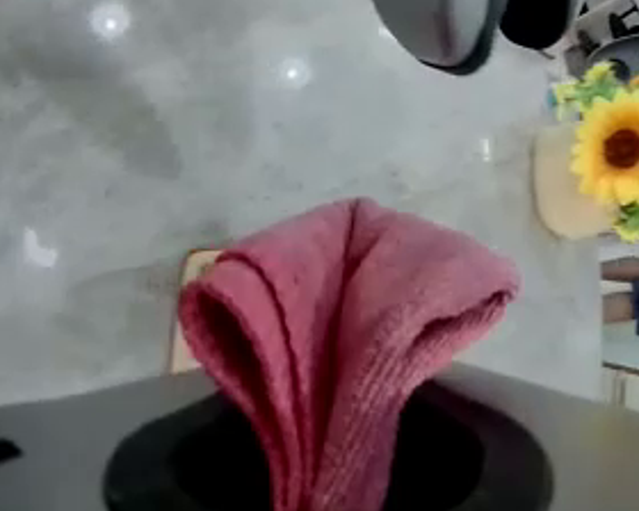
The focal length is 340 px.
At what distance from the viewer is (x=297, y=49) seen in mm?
199

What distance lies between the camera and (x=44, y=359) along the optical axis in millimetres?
139

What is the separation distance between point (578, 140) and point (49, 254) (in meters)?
0.381

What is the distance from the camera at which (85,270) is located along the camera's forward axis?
0.486ft

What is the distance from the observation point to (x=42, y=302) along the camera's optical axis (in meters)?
0.139

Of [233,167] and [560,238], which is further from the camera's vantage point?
[560,238]

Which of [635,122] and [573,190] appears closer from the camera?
[635,122]

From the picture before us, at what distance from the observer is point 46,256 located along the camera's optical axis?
140 mm

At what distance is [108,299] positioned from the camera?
6.02 inches

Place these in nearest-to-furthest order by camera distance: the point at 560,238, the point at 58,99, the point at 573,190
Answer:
1. the point at 58,99
2. the point at 573,190
3. the point at 560,238

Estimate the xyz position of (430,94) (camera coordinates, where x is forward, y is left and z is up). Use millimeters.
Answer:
(252, -91, 130)

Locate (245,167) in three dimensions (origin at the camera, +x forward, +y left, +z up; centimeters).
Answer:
(18.4, 4.2, 4.8)

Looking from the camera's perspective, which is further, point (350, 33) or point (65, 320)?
point (350, 33)

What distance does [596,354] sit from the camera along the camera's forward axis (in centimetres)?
36.6

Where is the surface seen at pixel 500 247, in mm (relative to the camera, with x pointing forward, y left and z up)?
(281, -158, 3)

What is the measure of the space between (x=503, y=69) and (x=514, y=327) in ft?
0.880

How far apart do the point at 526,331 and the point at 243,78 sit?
315 mm

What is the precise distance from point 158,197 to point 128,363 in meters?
0.082

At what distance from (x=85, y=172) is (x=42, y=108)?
4.1 centimetres

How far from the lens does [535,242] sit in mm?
308

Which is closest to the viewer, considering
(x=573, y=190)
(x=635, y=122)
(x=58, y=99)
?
(x=58, y=99)

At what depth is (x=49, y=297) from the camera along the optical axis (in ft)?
0.461

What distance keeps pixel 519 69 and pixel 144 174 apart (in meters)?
0.402
